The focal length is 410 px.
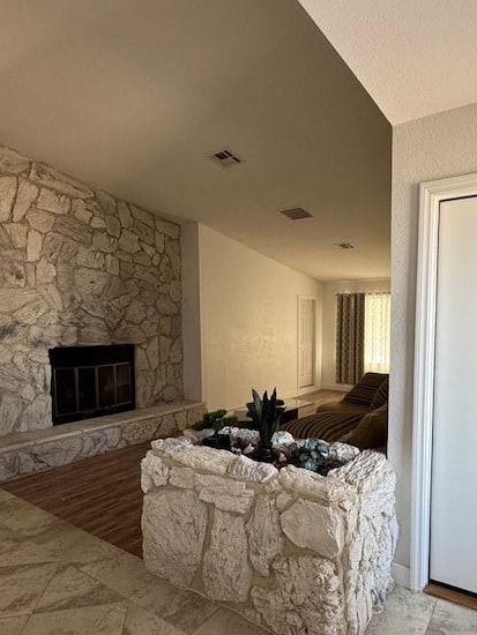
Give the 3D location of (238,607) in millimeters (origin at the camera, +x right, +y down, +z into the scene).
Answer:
(5, 1339, 1777)

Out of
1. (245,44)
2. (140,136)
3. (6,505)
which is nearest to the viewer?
(245,44)

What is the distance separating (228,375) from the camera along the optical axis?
600cm

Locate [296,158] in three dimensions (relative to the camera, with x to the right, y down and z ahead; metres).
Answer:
(0.53, -1.38, 3.68)

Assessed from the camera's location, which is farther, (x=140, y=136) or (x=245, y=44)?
(x=140, y=136)

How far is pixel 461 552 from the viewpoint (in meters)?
1.76

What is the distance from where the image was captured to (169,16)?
8.07 feet

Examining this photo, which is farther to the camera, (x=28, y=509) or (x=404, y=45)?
(x=28, y=509)

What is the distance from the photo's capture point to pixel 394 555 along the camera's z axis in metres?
1.90

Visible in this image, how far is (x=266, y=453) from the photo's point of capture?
2015mm

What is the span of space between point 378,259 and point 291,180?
106 inches

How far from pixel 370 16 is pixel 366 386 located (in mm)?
3861

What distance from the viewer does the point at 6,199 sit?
13.9 feet

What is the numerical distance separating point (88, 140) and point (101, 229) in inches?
46.3

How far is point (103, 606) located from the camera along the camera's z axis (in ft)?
6.24

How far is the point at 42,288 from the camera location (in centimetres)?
442

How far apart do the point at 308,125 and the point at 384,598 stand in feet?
10.4

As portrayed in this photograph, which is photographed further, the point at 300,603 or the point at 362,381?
the point at 362,381

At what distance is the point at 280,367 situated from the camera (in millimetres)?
7125

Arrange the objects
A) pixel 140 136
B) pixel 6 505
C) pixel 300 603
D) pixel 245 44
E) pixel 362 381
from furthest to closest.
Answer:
1. pixel 362 381
2. pixel 140 136
3. pixel 6 505
4. pixel 245 44
5. pixel 300 603

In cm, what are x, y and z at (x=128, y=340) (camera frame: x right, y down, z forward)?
(-129, 30, 513)

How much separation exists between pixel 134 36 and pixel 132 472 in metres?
3.27

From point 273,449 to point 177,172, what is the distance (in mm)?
3156
